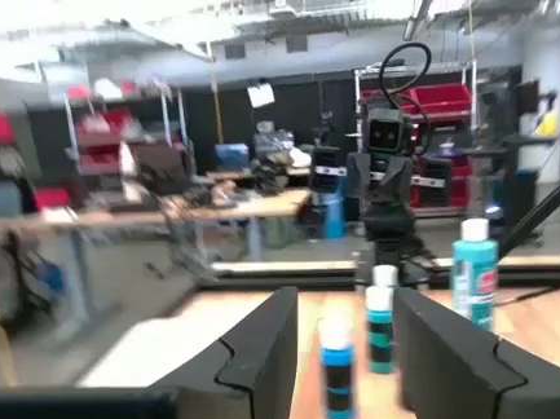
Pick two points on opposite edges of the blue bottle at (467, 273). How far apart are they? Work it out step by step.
True size ≈ 4.6 cm
Opposite edges: (451, 273), (495, 275)
Apparent size = sqrt((495 - 451)^2 + (275 - 273)^2) = 44 px
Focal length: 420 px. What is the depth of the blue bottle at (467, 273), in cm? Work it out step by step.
Distance = focal length * true size / apparent size = 420 * 4.6 / 44 = 43.9 cm
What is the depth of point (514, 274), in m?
0.737
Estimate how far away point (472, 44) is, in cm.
446.1
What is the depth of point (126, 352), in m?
0.578
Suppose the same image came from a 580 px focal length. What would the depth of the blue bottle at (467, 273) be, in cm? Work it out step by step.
Distance = focal length * true size / apparent size = 580 * 4.6 / 44 = 60.6 cm
